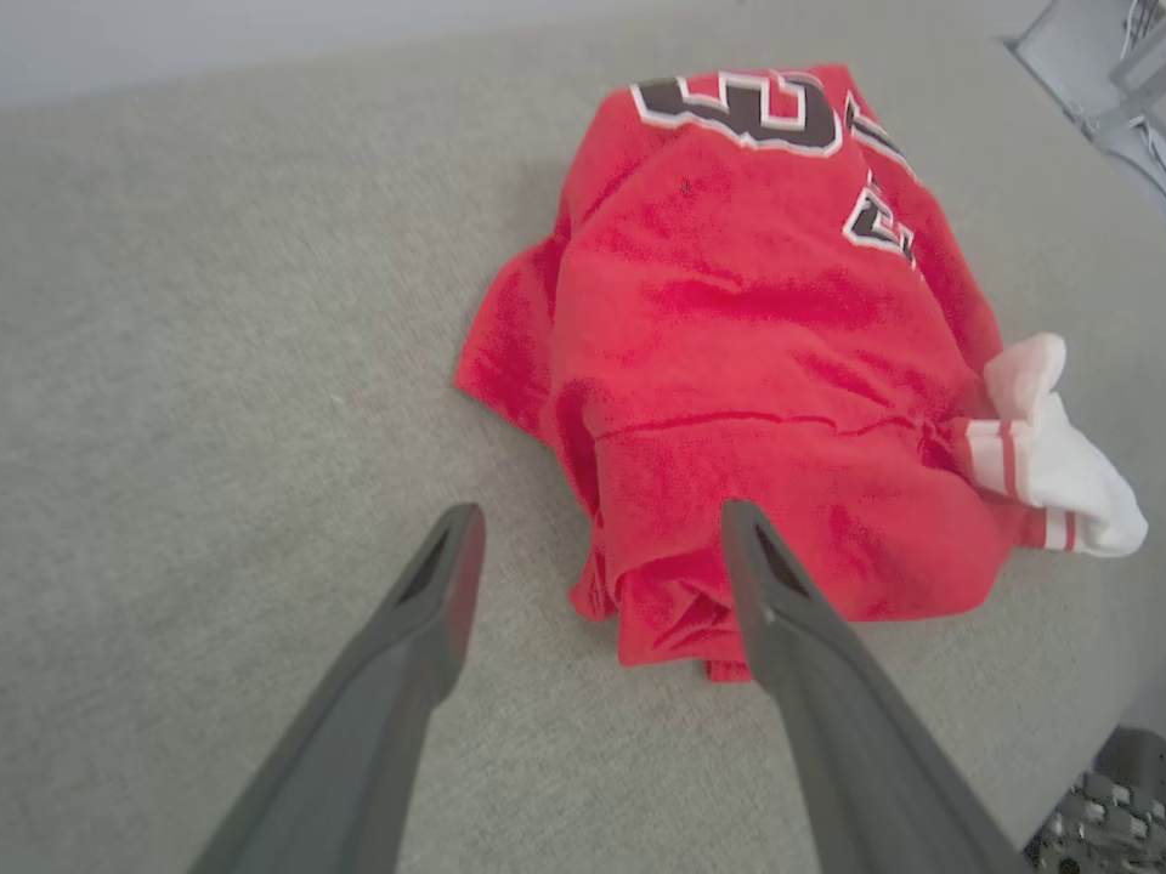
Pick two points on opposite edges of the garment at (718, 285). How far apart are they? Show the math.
Physical size ≈ 21.5 cm
Endpoints: (616, 92), (895, 618)
Size in the image = sqrt((895 - 616)^2 + (618 - 92)^2) = 595 px
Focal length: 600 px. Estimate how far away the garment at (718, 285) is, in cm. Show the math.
Distance from the camera = focal length * physical size / size in the image = 600 * 21.5 / 595 = 21.7 cm
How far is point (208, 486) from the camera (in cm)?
19.3
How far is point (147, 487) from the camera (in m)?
0.19
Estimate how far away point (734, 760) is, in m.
0.21
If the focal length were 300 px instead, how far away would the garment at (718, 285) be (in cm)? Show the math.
Distance from the camera = focal length * physical size / size in the image = 300 * 21.5 / 595 = 10.8 cm
